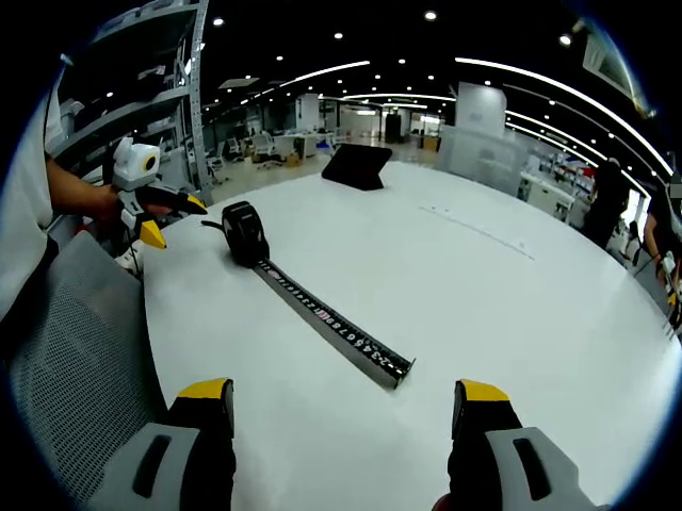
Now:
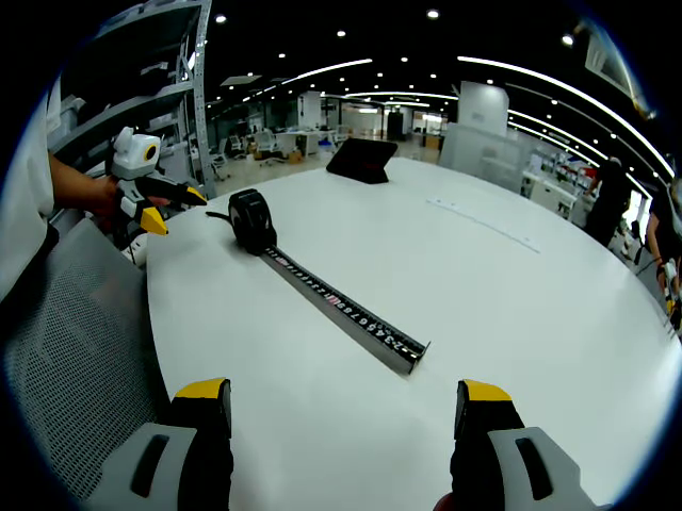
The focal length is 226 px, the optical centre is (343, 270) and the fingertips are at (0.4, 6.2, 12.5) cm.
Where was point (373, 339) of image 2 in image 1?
[360, 354]
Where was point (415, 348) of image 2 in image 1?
[400, 364]
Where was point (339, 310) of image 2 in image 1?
[328, 325]
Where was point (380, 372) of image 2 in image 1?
[367, 386]
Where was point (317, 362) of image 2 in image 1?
[306, 376]
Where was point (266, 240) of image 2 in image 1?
[259, 252]
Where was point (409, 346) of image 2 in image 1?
[395, 362]
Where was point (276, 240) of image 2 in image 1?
[268, 252]
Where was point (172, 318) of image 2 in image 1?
[169, 329]
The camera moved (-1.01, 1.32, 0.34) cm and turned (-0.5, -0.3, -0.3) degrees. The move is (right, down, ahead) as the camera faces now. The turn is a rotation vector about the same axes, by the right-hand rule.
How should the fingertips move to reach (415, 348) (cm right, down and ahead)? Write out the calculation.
Match in image 1: (400, 364)
Lens distortion: small
Corrected for the turn = (400, 364) rotated by (0.5, 0.3, 0.3) degrees = (401, 362)
Disparity in x = 401 - 415 = -14 px
Pixels from centre = 401 - 343 = 58 px
Depth = (focal length * move right - pixels from centre * move ahead) / disparity = (226 * (-1.01) - 58 * 0.34) / (-14) = (-228.26 - 19.72) / (-14) = -247.98 / (-14) = 17.7 cm
Right of the camera: about 6.1 cm
Down from the camera: about 6.6 cm
Offset = (right, down, depth) - fingertips = (6.1, 6.6, 17.7) - (0.4, 6.2, 12.5) = (5.7, 0.4, 5.2) cm
Would closing now pinch that exact spot? no
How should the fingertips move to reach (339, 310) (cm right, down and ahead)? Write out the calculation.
Match in image 1: (328, 325)
Lens distortion: too large to triangulate
Depth by eye: about 21.0 cm
Right of the camera = (x - centre x) * depth / focal length = (339 - 343) * 21.0 / 226 = -0.4 cm
Down from the camera = (y - centre y) * depth / focal length = (310 - 270) * 21.0 / 226 = 3.7 cm
Offset = (right, down, depth) - fingertips = (-0.4, 3.7, 21.0) - (0.4, 6.2, 12.5) = (-0.8, -2.5, 8.5) cm
Would closing now pinch that exact spot? no
